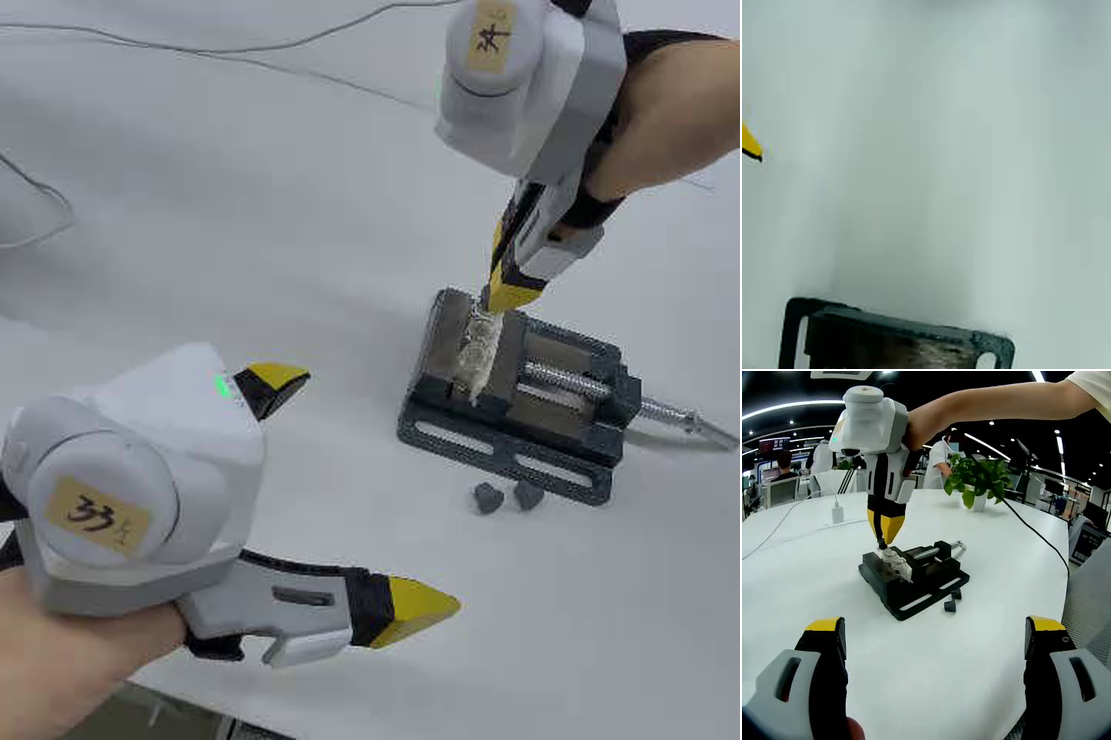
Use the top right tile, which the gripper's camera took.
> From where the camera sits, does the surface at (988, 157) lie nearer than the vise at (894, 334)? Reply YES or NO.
NO.
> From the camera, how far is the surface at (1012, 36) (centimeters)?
24 cm or so.
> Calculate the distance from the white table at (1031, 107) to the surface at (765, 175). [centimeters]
The distance is about 19 cm.
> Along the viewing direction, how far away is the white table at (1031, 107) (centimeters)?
About 22 cm from the camera.
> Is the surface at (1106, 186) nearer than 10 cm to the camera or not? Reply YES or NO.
NO.
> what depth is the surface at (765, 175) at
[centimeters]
Looks like 20 cm.
